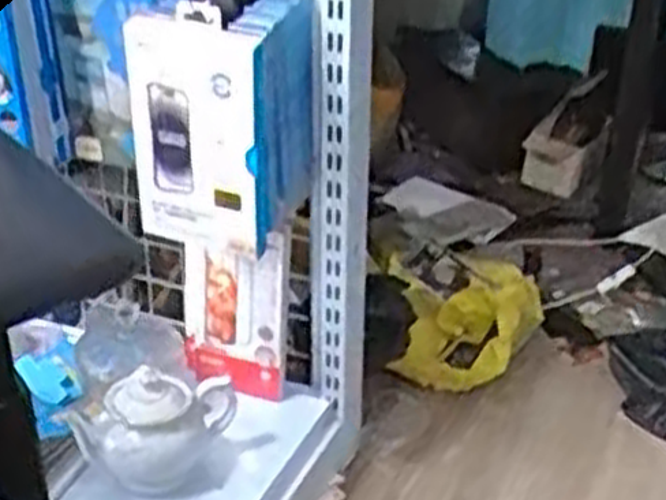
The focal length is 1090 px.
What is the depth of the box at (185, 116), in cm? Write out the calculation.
Edge pixels: (188, 18), (185, 242)
Real size ~ 21.0 cm
Apparent size = sqrt((188 - 185)**2 + (242 - 18)**2) = 224 px
Distance from the camera = focal length * real size / apparent size = 1090 * 21.0 / 224 = 102.2 cm
